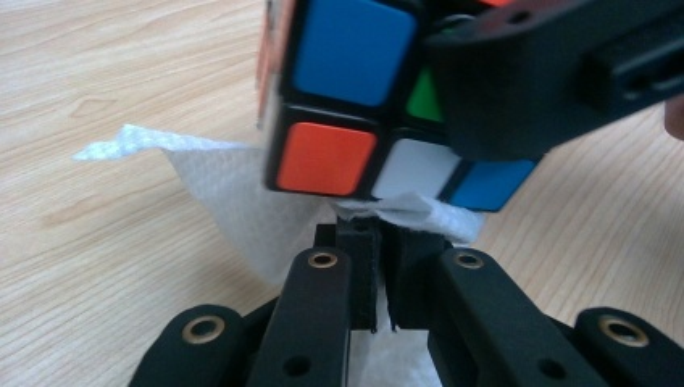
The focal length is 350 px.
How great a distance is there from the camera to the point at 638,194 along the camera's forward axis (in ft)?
0.677

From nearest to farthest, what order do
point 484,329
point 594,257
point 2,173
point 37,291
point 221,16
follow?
point 484,329 < point 37,291 < point 2,173 < point 594,257 < point 221,16

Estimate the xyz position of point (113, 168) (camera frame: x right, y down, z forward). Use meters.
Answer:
(-0.103, -0.012, 0.157)

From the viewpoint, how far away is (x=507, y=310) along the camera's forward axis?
0.062 meters

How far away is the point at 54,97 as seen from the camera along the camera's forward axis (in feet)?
0.579

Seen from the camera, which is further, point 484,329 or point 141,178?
point 141,178

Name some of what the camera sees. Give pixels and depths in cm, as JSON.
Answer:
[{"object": "white tissue", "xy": [225, 186], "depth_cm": 11.8}]

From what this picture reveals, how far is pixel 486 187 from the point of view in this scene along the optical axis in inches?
2.73

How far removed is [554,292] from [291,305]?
0.461ft

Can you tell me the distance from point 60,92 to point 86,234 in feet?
0.302

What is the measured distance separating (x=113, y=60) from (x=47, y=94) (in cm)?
4.0

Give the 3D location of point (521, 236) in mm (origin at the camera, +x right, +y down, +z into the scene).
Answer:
(89, 21, 173)

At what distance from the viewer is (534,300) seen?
0.153 meters

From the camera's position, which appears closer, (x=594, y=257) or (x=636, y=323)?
(x=636, y=323)

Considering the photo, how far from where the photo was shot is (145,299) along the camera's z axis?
0.126 metres

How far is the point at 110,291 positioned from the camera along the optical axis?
0.413ft

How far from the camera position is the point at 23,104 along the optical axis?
170mm

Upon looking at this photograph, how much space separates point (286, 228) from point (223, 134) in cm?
8.6
